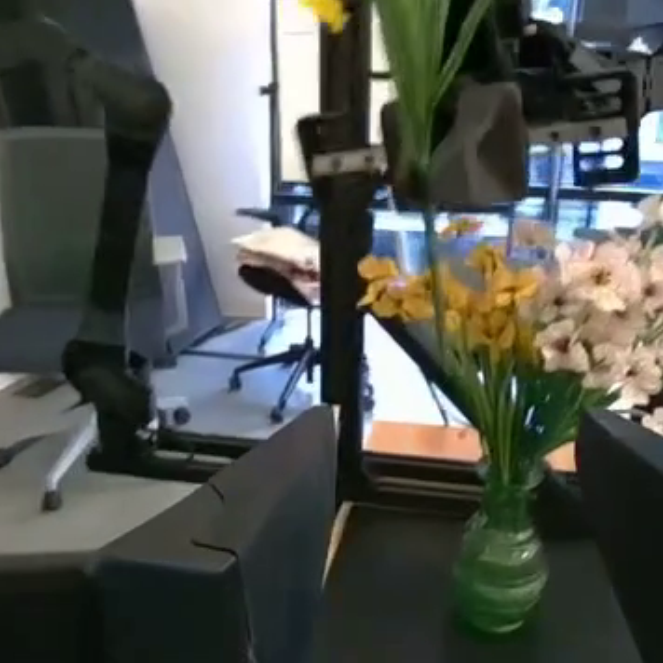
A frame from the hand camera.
Seen from the camera, the vase at (500, 572) lies at a depth of 440 mm.
The alignment correction needed for the vase at (500, 572) in the end effector's frame is 52 mm right and 266 mm down.
